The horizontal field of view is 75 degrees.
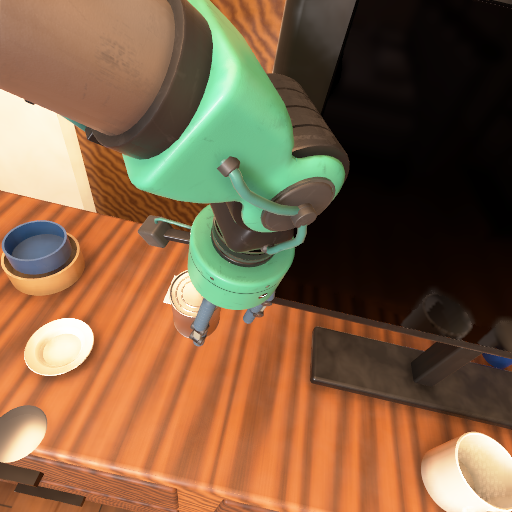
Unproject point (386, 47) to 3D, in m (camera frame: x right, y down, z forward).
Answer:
(0.098, -0.157, 0.250)

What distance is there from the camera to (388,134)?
0.30 meters

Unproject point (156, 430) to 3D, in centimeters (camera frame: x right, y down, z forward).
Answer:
(-16.3, 28.6, 54.6)

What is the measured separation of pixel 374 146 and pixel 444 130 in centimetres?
5.7

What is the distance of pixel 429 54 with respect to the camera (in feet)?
0.82

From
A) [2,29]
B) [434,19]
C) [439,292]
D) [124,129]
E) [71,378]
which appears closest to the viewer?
[2,29]

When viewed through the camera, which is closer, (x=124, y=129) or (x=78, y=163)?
(x=124, y=129)

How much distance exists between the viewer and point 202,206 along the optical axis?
4.386 feet

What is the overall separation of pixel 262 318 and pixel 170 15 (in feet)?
2.09

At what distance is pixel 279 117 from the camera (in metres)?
0.15

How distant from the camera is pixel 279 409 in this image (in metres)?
0.60

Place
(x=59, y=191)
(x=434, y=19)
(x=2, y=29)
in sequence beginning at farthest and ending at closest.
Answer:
(x=59, y=191) > (x=434, y=19) > (x=2, y=29)

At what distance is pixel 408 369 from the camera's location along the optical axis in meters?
0.67

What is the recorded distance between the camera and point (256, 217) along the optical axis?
0.679 feet

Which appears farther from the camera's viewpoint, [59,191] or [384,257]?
[59,191]

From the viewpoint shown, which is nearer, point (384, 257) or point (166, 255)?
point (384, 257)

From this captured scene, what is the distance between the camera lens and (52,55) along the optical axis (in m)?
0.10

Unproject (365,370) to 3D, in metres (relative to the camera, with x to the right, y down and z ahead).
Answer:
(0.214, 0.224, 0.650)

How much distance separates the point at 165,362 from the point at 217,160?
0.55m

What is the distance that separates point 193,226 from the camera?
0.999 feet

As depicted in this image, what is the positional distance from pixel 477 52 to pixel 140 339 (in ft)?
2.09

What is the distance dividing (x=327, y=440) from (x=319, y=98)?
0.55m

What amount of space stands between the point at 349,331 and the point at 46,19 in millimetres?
730
